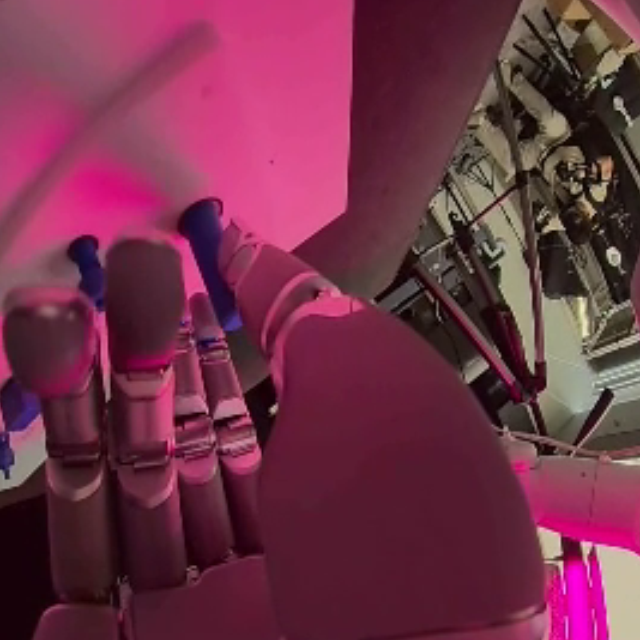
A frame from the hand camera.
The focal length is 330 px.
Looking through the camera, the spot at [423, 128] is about 8.6 inches away.
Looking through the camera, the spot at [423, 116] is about 8.0 inches away.
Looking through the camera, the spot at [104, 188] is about 3.6 inches away.
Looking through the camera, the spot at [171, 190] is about 4.6 inches away.
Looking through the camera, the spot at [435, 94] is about 7.4 inches away.
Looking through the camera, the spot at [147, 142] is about 3.7 inches away.
